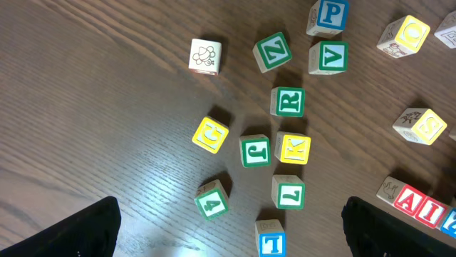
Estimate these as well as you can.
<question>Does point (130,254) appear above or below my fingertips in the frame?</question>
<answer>Below.</answer>
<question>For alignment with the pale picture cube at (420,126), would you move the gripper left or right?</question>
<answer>Right.</answer>
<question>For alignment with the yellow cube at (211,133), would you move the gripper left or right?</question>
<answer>Left.</answer>
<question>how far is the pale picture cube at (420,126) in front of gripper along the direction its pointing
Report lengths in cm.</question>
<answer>~16 cm.</answer>
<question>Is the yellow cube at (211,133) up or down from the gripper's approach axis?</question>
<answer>Down.</answer>
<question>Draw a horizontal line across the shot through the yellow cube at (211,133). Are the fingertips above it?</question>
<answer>No.</answer>
